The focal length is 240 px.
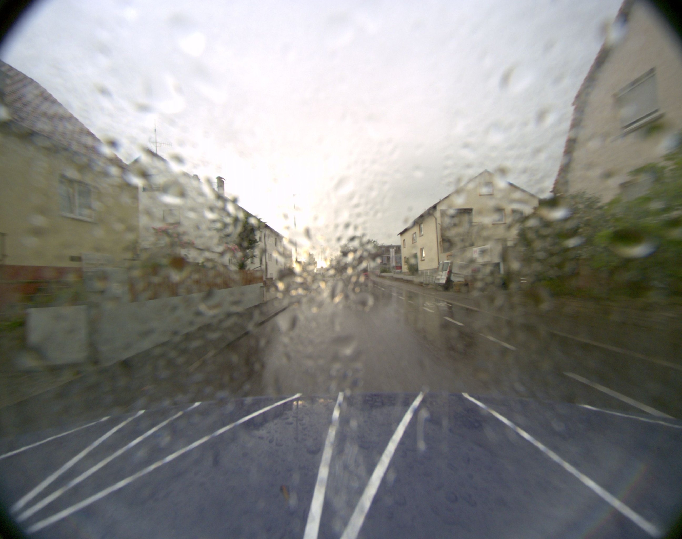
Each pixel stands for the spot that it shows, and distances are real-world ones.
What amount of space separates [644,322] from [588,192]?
214 inches

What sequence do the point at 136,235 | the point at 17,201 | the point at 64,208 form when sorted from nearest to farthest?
the point at 17,201 → the point at 64,208 → the point at 136,235

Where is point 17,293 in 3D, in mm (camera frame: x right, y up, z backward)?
(-7478, -497, -5508)

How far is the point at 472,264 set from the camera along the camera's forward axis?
16776 millimetres

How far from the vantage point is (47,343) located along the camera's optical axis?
382 cm

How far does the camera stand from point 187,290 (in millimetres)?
6196

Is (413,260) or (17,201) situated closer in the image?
(17,201)

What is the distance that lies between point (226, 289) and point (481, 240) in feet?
73.4

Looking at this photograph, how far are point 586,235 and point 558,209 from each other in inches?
41.8

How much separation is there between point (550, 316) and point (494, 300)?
3.17 m

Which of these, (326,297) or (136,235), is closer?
(136,235)

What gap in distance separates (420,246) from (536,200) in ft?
36.9

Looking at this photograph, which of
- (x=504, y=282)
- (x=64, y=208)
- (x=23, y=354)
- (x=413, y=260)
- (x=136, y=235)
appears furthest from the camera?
(x=413, y=260)

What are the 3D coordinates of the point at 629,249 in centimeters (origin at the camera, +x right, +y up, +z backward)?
(625, 50, -521)

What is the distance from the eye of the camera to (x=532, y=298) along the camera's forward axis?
772 cm

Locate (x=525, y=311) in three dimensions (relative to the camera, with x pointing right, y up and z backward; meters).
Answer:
(6.17, -1.33, -8.07)

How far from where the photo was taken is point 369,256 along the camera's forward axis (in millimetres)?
59670

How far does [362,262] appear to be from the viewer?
60.3 metres

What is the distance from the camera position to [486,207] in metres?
22.4

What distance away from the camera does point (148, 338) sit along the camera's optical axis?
4874mm

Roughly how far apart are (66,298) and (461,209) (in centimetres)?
2515

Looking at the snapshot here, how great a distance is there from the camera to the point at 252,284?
10.5 metres

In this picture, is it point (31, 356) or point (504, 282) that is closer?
point (31, 356)
